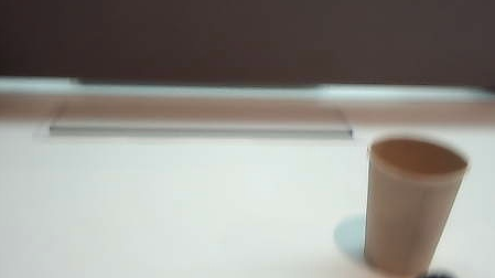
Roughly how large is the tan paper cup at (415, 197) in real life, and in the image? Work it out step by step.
Real size ≈ 10.6 cm
Opposite edges: (411, 273), (419, 140)
Size in the image = √((419 − 411)² + (273 − 140)²) = 133 px
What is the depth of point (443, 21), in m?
0.699
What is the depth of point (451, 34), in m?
0.709
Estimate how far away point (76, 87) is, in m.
0.732
